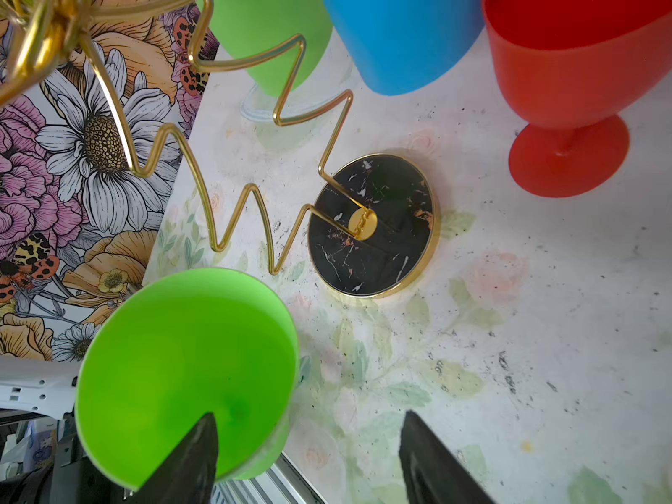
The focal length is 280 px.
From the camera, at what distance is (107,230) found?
59.2 centimetres

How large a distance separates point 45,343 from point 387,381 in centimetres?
74.6

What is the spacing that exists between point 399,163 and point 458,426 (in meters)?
0.246

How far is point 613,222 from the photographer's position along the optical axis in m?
0.238

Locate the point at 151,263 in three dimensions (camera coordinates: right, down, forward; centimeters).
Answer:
(-43.1, 2.7, 61.4)

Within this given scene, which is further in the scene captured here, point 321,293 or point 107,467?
point 321,293

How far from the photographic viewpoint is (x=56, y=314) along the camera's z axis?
556 mm

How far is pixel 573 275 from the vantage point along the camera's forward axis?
0.794ft

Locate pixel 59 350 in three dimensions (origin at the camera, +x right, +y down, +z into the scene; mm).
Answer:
(-638, 210, 576)

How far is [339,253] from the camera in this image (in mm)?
333

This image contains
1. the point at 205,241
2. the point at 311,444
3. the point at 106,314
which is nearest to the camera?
the point at 311,444

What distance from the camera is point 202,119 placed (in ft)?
1.992

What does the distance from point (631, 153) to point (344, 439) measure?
0.346 m

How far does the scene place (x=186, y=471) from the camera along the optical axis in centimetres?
6.4

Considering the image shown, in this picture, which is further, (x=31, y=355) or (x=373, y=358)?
(x=31, y=355)

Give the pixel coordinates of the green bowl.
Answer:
(183, 375)

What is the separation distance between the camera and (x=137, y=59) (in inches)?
22.04

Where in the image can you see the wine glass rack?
[371,227]

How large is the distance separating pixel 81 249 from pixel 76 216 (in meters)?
0.069
